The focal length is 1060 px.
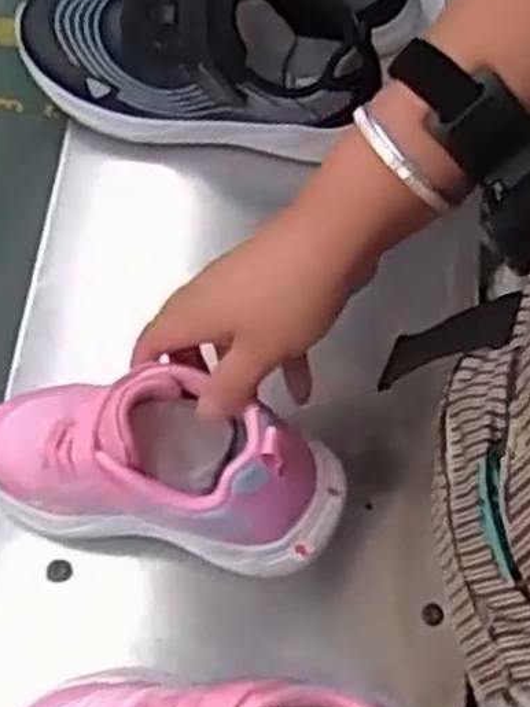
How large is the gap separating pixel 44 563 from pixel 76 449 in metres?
0.11

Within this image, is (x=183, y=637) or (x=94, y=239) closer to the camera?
(x=183, y=637)

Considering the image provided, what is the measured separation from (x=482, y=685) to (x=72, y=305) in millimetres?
329

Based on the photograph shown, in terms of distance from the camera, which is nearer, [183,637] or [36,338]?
[183,637]

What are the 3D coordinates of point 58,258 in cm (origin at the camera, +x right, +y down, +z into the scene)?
(-12.2, -5.7, 64.1)

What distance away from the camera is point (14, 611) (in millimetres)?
574

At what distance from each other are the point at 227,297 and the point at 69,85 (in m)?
0.25

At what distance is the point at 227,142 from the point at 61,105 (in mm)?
106

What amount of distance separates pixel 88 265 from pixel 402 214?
0.26 metres

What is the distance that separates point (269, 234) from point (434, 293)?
9.29 inches

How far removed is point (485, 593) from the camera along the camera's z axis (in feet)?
1.34

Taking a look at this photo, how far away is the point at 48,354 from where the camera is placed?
0.64m

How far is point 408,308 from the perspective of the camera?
0.67m

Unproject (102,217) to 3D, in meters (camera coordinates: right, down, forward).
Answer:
(-0.098, -0.084, 0.653)

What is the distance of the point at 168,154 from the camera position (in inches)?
26.14

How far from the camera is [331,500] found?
50.2 centimetres

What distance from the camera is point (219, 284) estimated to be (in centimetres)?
47.5

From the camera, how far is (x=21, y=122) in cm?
71.0

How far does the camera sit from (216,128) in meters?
0.64

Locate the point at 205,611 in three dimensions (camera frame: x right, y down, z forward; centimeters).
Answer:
(-3.0, 13.4, 57.7)
